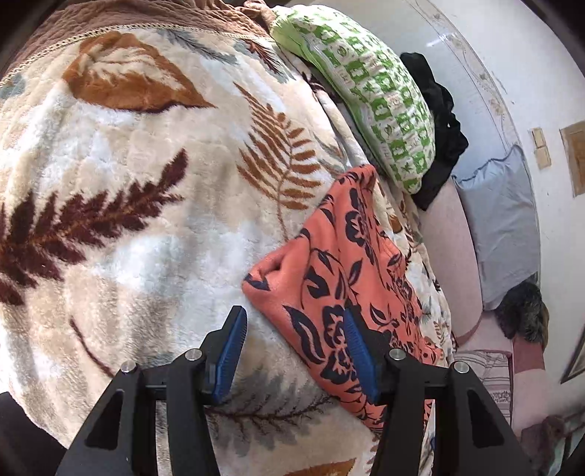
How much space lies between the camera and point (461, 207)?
0.62 m

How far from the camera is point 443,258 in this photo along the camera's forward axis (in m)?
0.62

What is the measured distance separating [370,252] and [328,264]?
3.25 inches

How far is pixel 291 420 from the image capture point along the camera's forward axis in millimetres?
130

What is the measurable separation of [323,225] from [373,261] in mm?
89

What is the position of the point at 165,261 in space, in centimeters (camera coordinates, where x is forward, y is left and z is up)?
(10.8, 6.8, -1.2)

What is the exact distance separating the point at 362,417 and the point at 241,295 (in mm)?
186

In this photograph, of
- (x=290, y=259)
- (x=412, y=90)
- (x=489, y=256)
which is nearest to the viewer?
(x=290, y=259)

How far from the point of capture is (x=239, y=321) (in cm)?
10.0

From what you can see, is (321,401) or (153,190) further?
(321,401)

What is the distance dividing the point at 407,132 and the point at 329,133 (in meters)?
0.20

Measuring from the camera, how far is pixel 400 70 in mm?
353

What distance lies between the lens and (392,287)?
0.28m

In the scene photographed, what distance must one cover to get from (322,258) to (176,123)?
0.15m

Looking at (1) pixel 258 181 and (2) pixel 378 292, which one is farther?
(2) pixel 378 292

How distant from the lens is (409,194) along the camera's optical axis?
0.57m

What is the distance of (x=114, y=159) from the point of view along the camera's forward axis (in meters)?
0.10

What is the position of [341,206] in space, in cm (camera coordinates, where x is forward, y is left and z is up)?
(23.1, -5.1, 3.3)

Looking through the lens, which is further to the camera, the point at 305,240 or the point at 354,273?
the point at 354,273

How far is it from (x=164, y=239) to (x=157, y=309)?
38 millimetres

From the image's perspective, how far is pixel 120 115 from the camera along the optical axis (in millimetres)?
104

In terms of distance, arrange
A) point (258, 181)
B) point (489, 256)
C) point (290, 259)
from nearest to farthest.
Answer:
point (290, 259) → point (258, 181) → point (489, 256)

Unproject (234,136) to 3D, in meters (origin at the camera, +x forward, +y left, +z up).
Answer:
(0.177, 0.050, 0.087)
